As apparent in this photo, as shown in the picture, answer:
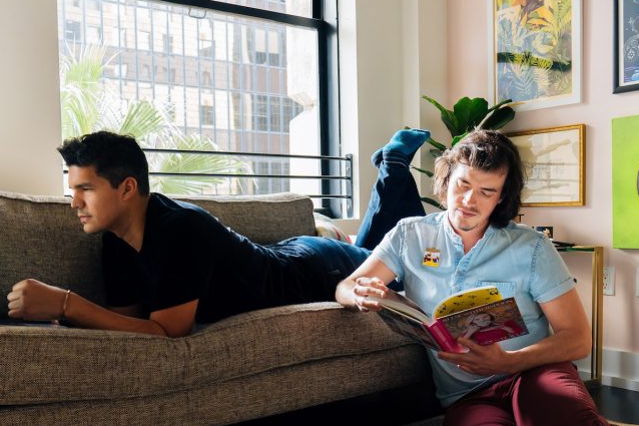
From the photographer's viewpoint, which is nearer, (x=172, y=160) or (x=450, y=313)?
(x=450, y=313)

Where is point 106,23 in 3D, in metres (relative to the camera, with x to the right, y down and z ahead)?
(-0.89, -0.79, 2.89)

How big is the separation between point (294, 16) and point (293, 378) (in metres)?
2.20

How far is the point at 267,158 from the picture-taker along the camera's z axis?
3.38 m

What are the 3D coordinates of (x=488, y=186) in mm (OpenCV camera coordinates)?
(420, -63, 1761)

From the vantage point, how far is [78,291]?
201 centimetres

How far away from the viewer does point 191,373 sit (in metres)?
1.62

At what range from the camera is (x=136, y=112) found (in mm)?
2959

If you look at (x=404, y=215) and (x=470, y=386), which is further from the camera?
(x=404, y=215)

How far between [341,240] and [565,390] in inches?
47.3

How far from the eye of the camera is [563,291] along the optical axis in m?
1.74

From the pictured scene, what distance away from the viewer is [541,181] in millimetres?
3261

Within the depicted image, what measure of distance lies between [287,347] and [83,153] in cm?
72

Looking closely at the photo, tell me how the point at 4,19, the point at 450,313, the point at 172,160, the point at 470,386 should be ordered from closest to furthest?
1. the point at 450,313
2. the point at 470,386
3. the point at 4,19
4. the point at 172,160

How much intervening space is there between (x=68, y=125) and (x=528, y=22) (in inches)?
82.9

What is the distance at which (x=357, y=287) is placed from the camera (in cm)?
183

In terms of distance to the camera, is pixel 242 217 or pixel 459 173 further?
pixel 242 217

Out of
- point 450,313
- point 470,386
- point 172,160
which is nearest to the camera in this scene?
point 450,313

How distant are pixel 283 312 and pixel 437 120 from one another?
2.09 metres

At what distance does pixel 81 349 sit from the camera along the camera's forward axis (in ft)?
4.77

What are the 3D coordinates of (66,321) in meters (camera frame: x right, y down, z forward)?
(-0.61, 0.26, 1.62)

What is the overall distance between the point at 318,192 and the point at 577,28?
139 cm

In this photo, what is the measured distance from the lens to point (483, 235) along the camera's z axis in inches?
72.1
